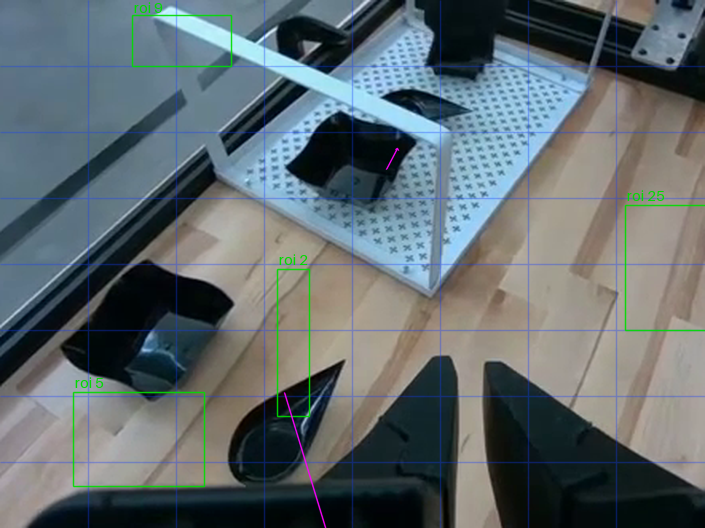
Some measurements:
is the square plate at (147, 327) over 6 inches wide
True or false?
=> False.
